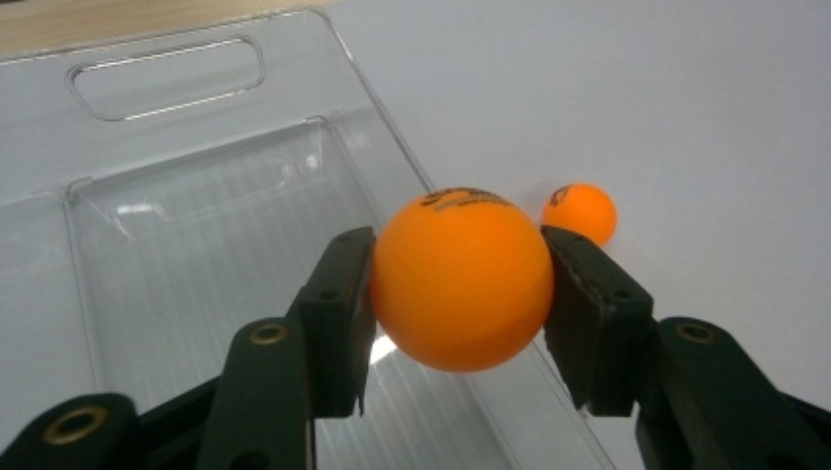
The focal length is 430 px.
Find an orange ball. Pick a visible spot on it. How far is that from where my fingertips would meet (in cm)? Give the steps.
Where the fingertips would meet: pixel (451, 263), depth: about 11.4 cm
Orange ball: pixel (579, 210), depth: about 22.4 cm
Forward = object depth - fingertip depth = 22.4 - 11.4 = 11.0 cm
Right of the fingertips: about 7.6 cm
Down from the fingertips: about -2.1 cm
Straight-line distance = sqrt(forward^2 + right^2 + down^2) = sqrt(11.0^2 + 7.6^2 + (-2.1)^2) = 13.5 cm
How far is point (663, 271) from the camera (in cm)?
25.5
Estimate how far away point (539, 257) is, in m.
0.076
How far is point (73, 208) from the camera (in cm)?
22.4
